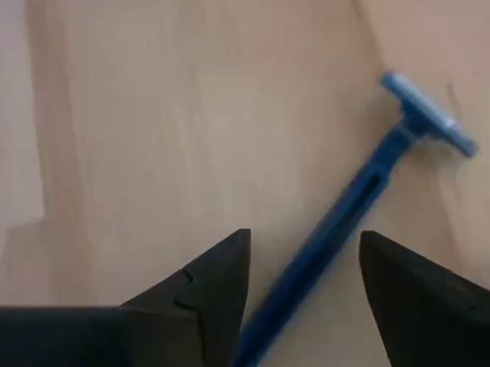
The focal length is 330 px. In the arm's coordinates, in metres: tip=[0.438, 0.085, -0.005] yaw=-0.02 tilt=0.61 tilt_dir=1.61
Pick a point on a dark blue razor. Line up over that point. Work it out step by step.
Dark blue razor: at (365, 194)
Where the gripper would land: (311, 244)
Gap right in the picture ≈ 0.021 m
Gap up in the picture ≈ 0.018 m
Picture right, in the arm's axes = (cos(yaw), sin(yaw)) = (cos(-0.02), sin(-0.02)) = (1.000, -0.020)
Picture up, in the arm's axes = (-sin(yaw), cos(yaw)) = (0.020, 1.000)
Move = gap right × picture right + gap up × picture up = 0.021 × (1.000, -0.020) + 0.018 × (0.020, 1.000) = (0.021, 0.018) m
Target = tip + move = (0.438, 0.085) + (0.021, 0.018) = (0.459, 0.103) m
Distance to move = √(0.021² + 0.018²) = 0.028 m
Already lined up (within 0.02 m)? 0.028 ≥ 0.02, so no
